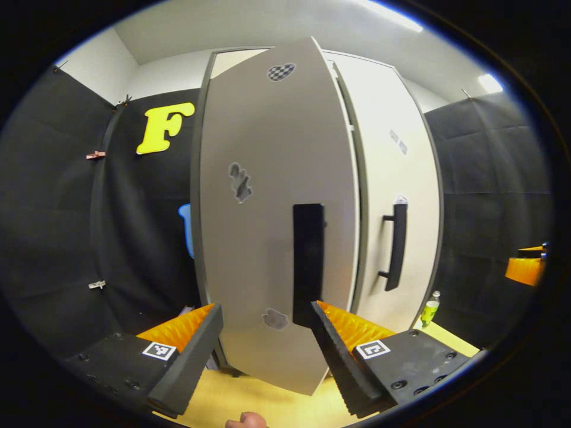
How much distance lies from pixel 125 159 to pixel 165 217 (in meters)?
0.40

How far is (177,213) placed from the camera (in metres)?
0.72

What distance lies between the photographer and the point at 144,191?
669 mm

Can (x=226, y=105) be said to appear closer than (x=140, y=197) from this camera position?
Yes

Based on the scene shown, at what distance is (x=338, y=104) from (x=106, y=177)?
98.4 cm

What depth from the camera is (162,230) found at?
27.53 inches

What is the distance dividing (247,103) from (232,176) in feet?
0.45

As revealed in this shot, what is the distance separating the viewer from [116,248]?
60.1 centimetres

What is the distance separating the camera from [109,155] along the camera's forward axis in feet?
1.90

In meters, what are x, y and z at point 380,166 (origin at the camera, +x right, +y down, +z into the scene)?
(0.108, -0.060, 0.188)

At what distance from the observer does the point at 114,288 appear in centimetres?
56.5

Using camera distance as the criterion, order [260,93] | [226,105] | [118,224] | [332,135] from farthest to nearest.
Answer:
1. [118,224]
2. [226,105]
3. [260,93]
4. [332,135]

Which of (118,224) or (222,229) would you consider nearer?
(222,229)

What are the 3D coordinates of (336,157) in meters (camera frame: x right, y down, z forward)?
(0.053, -0.065, 0.182)

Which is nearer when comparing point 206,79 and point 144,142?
point 206,79

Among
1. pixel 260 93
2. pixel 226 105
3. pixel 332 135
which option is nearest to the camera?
pixel 332 135

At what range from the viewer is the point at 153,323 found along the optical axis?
2.099ft

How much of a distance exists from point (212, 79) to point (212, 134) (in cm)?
18.8

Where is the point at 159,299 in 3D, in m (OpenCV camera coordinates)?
(-0.591, 0.466, 0.672)

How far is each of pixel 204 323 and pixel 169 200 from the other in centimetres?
77.9

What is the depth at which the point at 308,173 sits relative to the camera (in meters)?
0.20

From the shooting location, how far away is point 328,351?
3.15 inches

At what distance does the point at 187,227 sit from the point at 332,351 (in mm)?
801
